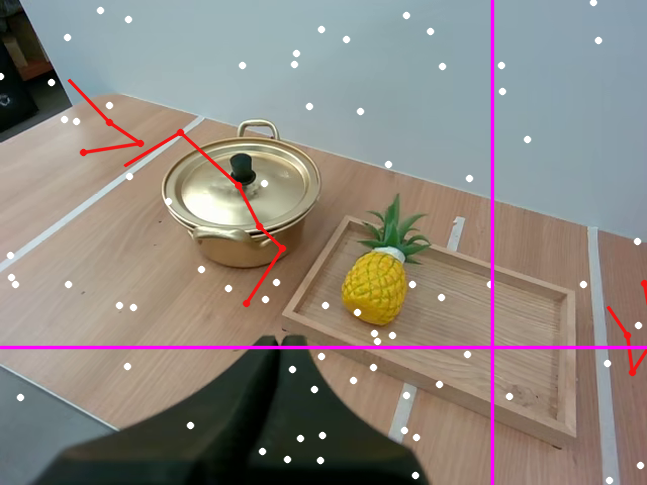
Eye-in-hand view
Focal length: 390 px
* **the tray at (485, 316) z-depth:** 39.7 cm
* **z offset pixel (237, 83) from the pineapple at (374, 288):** 24.3 cm
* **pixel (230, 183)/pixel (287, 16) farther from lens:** Pixel (287, 16)
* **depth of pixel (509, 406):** 31.7 cm
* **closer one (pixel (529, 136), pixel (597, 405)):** Pixel (597, 405)
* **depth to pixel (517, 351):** 37.1 cm
